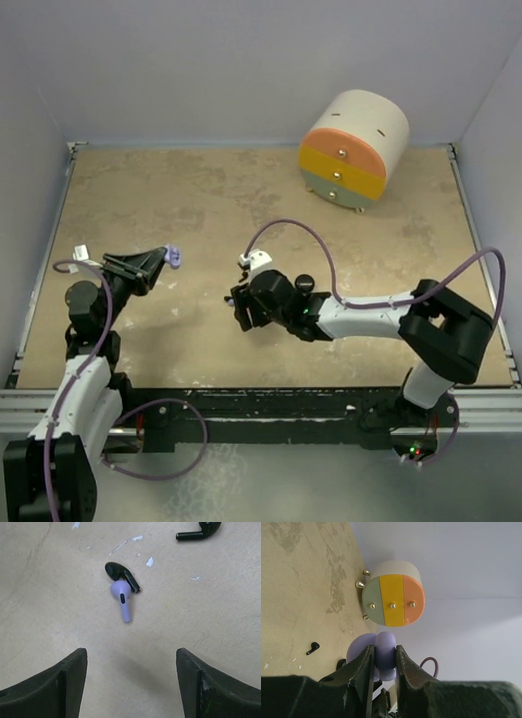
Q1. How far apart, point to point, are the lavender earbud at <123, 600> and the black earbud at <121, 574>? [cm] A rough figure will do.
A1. 2 centimeters.

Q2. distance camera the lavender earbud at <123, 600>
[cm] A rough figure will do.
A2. 18 centimeters.

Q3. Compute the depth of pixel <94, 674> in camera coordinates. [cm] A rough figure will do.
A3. 19 centimeters.

